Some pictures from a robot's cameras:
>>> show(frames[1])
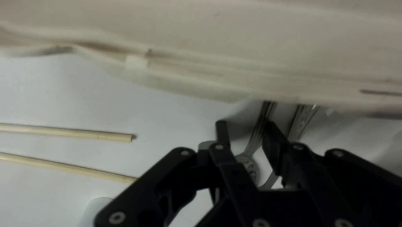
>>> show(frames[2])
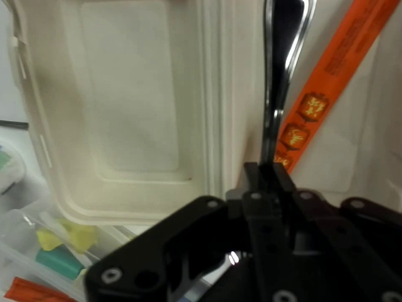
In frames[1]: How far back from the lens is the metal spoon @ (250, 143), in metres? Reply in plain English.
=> Seen from the camera, the metal spoon @ (250, 143) lies at a depth of 0.178 m.
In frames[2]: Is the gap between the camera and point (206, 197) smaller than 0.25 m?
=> yes
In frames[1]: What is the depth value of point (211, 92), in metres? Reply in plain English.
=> The camera sees point (211, 92) at a depth of 0.080 m.
